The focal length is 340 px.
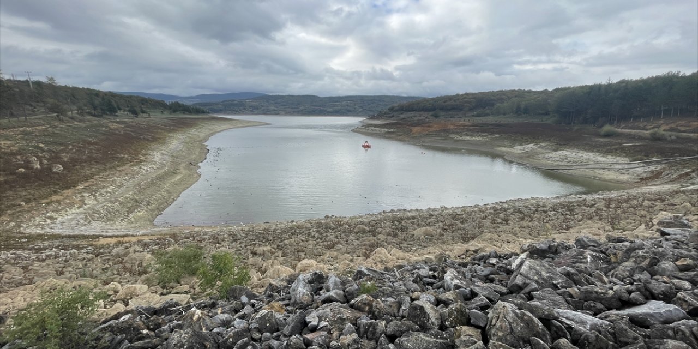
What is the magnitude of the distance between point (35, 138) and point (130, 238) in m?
23.9

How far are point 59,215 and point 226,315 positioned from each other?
1673 centimetres

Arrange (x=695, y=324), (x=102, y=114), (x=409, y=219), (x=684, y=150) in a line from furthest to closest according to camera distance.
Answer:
(x=102, y=114), (x=684, y=150), (x=409, y=219), (x=695, y=324)

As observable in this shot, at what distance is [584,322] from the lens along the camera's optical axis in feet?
12.5

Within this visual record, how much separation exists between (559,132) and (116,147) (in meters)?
61.0

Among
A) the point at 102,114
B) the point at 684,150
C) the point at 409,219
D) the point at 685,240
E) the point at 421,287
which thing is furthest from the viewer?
the point at 102,114

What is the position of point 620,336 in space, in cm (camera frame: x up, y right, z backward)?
(-174, 292, -362)

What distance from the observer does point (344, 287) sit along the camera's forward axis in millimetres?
5559

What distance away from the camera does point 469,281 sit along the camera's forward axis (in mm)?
5320

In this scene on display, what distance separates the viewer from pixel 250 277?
6.95 m

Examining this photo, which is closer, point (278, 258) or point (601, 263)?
point (601, 263)

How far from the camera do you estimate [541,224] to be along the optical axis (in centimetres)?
1291

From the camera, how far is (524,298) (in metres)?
4.57

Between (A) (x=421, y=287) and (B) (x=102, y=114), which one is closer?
(A) (x=421, y=287)

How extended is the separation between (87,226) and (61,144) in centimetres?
1827

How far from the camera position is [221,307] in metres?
5.32

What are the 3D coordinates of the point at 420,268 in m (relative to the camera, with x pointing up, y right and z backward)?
(-1.87, 1.44, -6.72)

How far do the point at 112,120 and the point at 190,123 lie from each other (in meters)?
19.2

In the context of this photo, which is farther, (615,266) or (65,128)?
(65,128)

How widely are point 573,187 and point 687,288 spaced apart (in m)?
26.4

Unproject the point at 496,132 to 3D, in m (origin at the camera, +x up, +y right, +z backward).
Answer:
(7.72, 27.31, -62.12)

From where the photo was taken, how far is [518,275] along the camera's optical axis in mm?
5125

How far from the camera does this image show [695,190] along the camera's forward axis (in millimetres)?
17797
